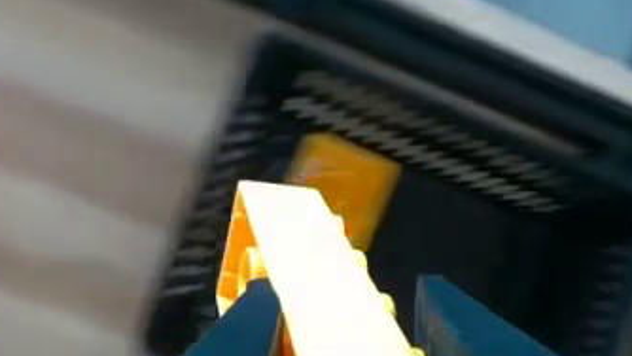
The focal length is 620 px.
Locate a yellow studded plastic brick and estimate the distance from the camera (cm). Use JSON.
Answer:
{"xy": [315, 322], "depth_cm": 9.4}

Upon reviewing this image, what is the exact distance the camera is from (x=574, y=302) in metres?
0.247

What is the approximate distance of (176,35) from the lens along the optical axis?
25.7cm

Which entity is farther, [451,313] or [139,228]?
[139,228]

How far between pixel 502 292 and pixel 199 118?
0.149 m

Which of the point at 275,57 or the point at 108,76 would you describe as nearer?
the point at 275,57

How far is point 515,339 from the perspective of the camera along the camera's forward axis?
8.1 cm

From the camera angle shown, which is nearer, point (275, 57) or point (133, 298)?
point (275, 57)

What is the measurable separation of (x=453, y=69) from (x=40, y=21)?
168mm

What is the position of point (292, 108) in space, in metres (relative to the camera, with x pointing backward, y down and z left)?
(-0.239, -0.026, 0.009)

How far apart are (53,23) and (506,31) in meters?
0.195

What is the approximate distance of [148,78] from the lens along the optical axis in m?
0.252

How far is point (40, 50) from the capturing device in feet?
0.804

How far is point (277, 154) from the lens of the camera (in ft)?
0.833

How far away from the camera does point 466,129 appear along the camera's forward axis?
216 millimetres

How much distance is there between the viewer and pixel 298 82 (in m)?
0.219

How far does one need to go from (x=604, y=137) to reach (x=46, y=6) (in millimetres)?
236

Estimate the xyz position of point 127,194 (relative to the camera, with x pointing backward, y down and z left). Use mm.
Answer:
(-245, 7, 76)
